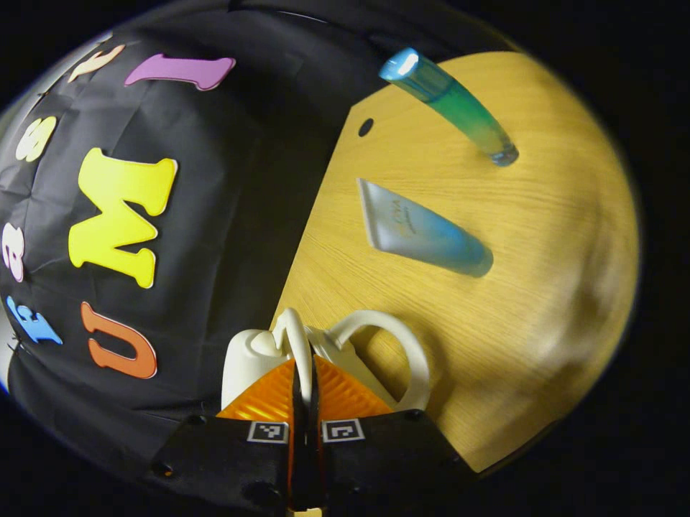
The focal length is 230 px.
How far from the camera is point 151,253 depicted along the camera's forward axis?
349 millimetres

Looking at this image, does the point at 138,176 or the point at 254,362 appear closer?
the point at 254,362

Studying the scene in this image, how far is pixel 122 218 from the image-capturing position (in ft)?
0.97

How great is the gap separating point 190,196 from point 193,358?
0.47 metres

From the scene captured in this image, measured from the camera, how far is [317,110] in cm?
42.6

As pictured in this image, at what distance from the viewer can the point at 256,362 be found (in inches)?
5.22

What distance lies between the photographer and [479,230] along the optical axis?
0.565 ft

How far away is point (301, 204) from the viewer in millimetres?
483

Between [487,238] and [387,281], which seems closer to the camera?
[487,238]

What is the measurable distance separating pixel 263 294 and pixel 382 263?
1.106 feet

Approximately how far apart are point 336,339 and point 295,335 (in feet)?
0.25

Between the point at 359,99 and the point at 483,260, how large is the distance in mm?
566

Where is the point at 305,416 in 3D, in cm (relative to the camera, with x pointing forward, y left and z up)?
(7.6, 1.3, -7.8)

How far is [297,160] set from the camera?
1.466 ft

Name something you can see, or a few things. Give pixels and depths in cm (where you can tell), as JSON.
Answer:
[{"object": "light wood-grain worktop", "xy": [495, 345]}, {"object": "blue cap", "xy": [415, 76]}, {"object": "looped handle", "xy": [420, 368], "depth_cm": 13.3}]

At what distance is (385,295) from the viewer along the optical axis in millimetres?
245

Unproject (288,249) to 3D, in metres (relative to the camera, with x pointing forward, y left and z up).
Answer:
(0.497, 0.125, 0.023)

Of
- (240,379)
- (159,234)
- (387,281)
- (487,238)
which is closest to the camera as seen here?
(240,379)
